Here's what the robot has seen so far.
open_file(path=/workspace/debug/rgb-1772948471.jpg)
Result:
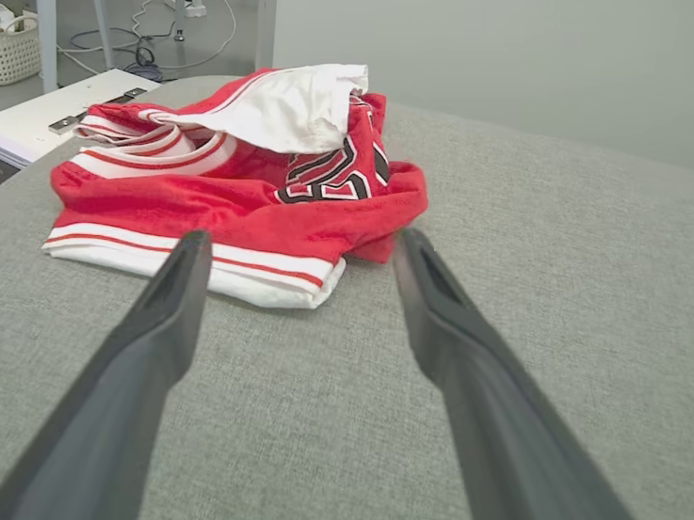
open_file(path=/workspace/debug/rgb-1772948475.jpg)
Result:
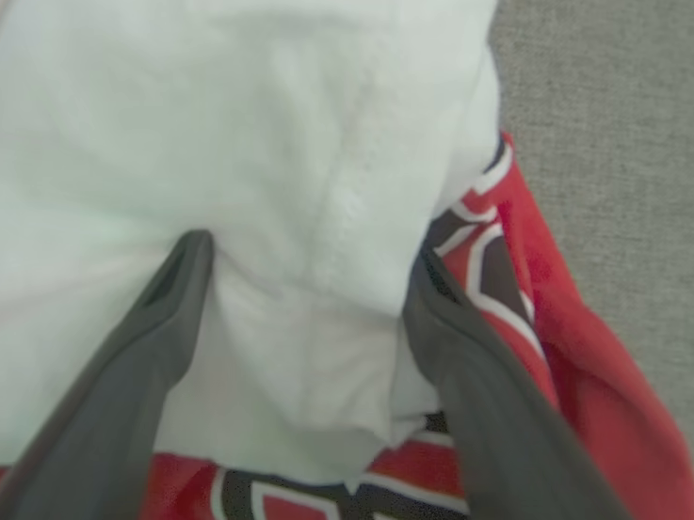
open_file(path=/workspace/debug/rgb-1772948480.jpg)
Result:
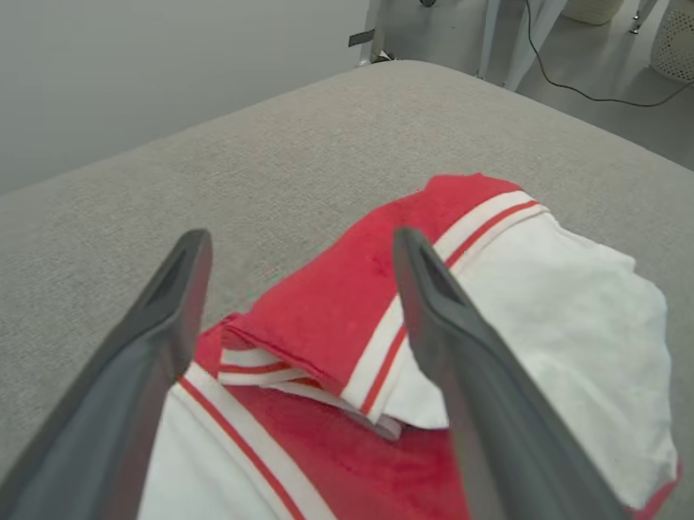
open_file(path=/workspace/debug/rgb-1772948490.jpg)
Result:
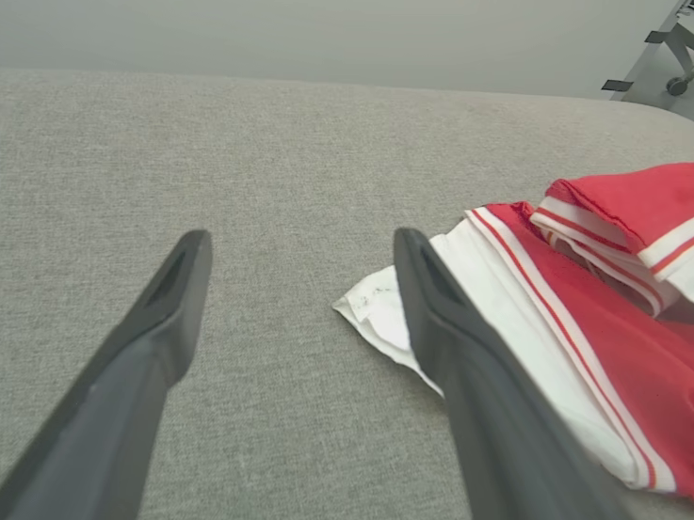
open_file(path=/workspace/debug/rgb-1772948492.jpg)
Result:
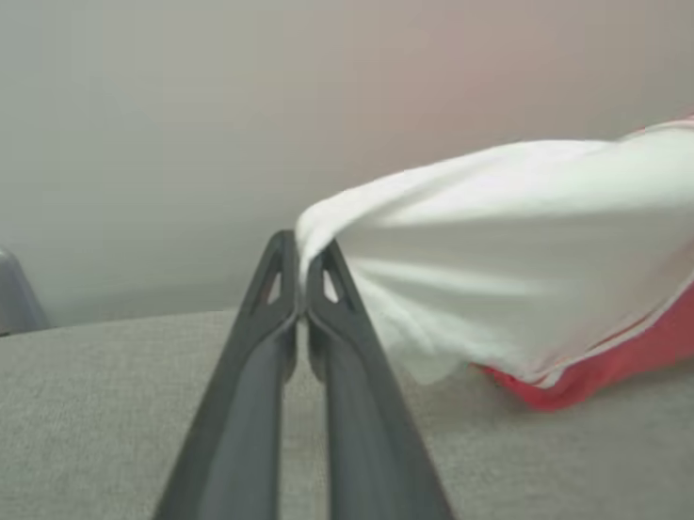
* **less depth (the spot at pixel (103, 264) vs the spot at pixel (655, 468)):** spot at pixel (655, 468)
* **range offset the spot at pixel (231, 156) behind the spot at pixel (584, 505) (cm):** 21.0
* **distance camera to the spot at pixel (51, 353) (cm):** 24.7
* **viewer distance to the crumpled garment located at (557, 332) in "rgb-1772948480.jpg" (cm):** 20.5
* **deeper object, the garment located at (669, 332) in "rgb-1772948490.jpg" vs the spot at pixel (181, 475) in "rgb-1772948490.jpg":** garment located at (669, 332) in "rgb-1772948490.jpg"
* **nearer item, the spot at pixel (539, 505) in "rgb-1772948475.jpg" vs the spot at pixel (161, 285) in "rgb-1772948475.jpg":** spot at pixel (539, 505) in "rgb-1772948475.jpg"
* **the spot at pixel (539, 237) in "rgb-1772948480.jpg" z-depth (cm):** 22.2
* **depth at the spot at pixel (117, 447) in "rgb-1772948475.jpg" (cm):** 6.4
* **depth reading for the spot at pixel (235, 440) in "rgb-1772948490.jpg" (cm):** 17.6
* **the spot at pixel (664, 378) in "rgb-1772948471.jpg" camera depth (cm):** 24.1
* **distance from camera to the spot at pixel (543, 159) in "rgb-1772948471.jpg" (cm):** 38.7
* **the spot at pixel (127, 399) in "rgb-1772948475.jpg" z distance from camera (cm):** 6.7
